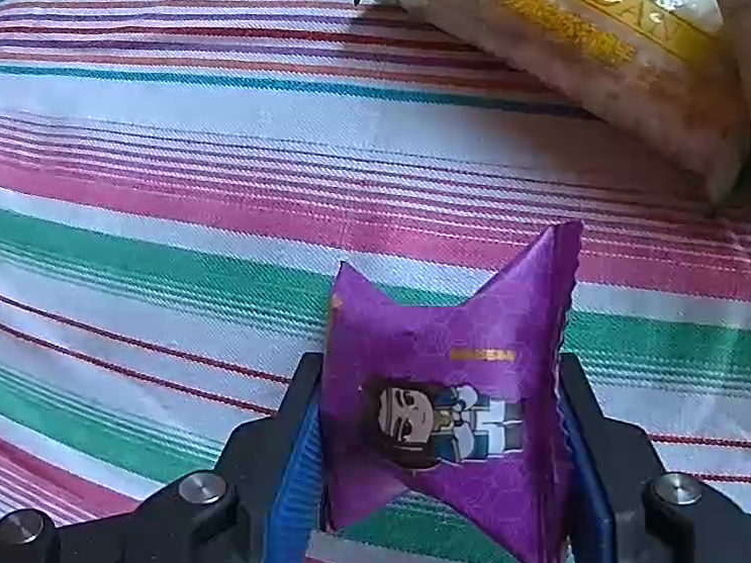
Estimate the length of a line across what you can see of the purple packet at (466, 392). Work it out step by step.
Physical size ≈ 3.9 cm
Opposite edges: (320, 386), (557, 397)
Apparent size = √((557 − 320)² + (397 − 386)²) = 237 px
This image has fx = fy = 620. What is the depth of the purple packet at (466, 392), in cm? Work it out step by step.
Depth = focal length × physical size / apparent size = 620 × 3.9 / 237 = 10.2 cm
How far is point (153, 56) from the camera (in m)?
0.17
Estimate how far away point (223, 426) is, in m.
0.13
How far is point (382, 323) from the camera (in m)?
0.10
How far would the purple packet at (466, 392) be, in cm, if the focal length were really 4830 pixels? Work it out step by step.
Depth = focal length × physical size / apparent size = 4830 × 3.9 / 237 = 79.5 cm
